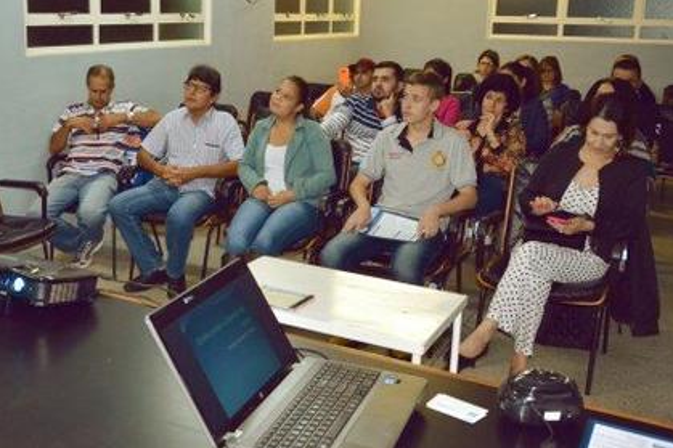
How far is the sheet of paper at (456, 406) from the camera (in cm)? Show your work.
Edge pixels: (430, 398), (484, 418)
Physical span ≈ 10.1 cm
Span in pixels = √((484 − 430)² + (418 − 398)²) = 58 px
Focal length ≈ 780 px
Depth = focal length × physical span ÷ span in pixels = 780 × 10.1 ÷ 58 = 135.8 cm
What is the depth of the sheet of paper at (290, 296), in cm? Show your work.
Edge pixels: (261, 288), (313, 297)
Physical span ≈ 16.5 cm
Span in pixels = √((313 − 261)² + (297 − 288)²) = 53 px
Depth = focal length × physical span ÷ span in pixels = 780 × 16.5 ÷ 53 = 242.8 cm
